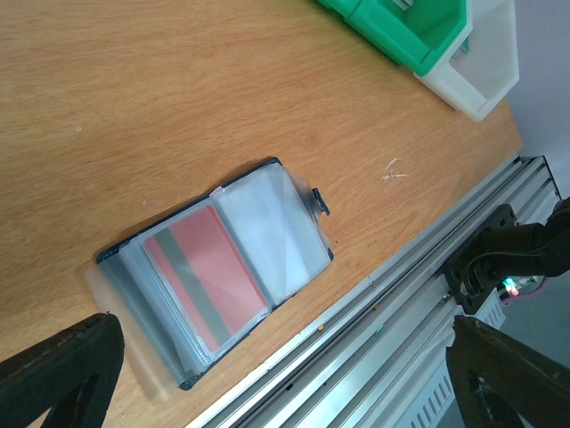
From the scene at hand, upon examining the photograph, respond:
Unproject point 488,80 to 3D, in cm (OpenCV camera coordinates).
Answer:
(27.4, -17.3, 45.9)

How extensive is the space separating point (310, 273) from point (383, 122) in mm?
210

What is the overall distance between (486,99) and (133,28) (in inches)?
16.67

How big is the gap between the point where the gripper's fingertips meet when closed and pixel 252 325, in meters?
0.160

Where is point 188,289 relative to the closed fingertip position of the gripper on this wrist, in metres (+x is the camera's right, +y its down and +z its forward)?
(-0.061, 0.016, 0.129)

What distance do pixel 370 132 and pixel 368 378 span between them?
0.245 m

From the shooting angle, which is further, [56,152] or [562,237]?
[562,237]

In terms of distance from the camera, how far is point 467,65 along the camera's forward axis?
1.627 ft

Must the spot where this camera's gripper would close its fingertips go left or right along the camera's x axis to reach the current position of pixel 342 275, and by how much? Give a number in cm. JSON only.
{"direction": "right", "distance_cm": 5.4}

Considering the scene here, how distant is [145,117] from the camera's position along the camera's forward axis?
0.802ft

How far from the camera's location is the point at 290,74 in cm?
32.8

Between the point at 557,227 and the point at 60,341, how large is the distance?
436 millimetres

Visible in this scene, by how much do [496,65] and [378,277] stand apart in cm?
33.5

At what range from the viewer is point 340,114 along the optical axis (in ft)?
1.168

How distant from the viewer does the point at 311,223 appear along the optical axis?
0.920 feet

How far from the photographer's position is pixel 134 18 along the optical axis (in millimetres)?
254

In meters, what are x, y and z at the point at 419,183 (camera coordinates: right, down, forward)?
(0.161, -0.033, 0.410)

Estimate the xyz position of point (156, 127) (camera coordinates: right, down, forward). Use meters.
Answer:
(-0.090, -0.059, 0.247)

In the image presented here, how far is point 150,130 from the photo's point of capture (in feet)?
0.803

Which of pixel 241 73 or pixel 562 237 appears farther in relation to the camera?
pixel 562 237

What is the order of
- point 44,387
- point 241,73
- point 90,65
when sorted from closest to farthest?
point 44,387 < point 90,65 < point 241,73

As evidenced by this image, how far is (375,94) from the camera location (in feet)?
1.293

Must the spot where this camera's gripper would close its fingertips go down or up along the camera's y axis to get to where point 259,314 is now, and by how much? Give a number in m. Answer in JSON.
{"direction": "down", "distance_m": 0.040}

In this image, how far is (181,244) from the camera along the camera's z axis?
22.8 centimetres

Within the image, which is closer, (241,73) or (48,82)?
(48,82)

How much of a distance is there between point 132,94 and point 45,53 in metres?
0.053

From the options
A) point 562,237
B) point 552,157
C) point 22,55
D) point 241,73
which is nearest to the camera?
point 22,55
